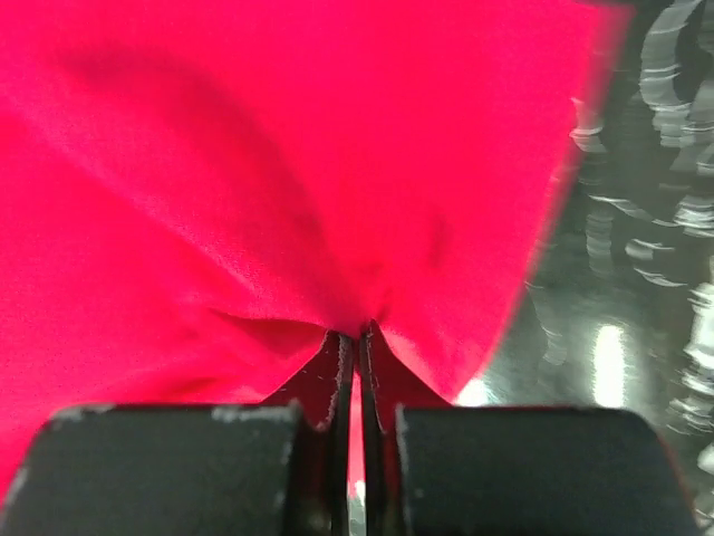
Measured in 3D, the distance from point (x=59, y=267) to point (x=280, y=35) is 10 centimeters.
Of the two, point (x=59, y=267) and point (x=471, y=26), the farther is point (x=59, y=267).
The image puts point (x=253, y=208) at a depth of 14 centimeters.
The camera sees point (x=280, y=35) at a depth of 12 centimeters.
